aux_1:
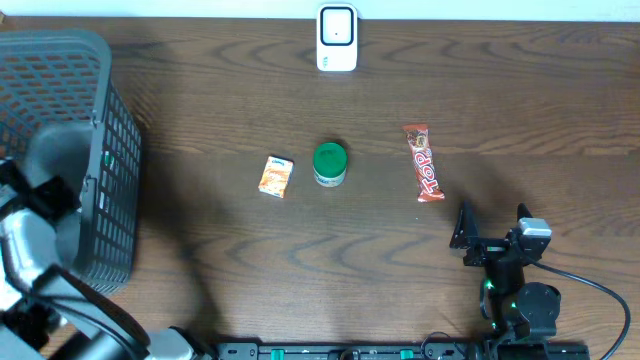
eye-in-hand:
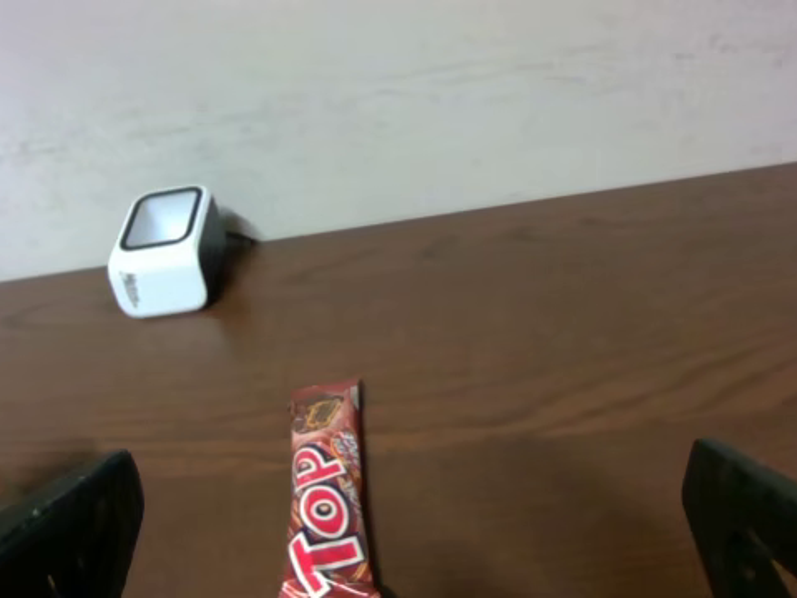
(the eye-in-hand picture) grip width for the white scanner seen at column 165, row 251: 0.100 metres
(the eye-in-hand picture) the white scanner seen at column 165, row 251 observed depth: 0.480 metres
